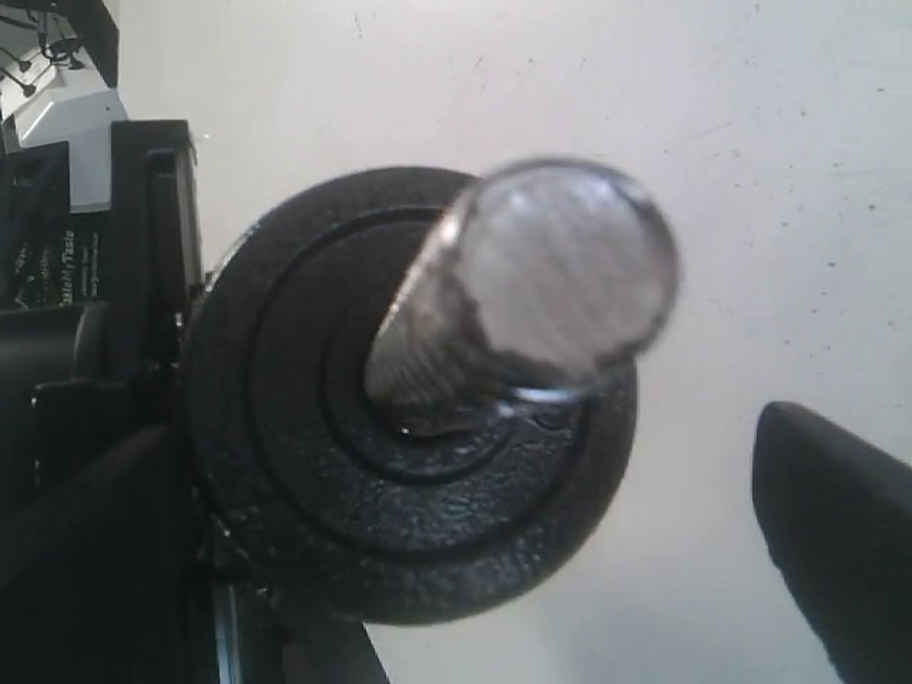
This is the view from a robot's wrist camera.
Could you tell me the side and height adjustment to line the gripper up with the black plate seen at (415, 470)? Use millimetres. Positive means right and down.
[-5, -16]
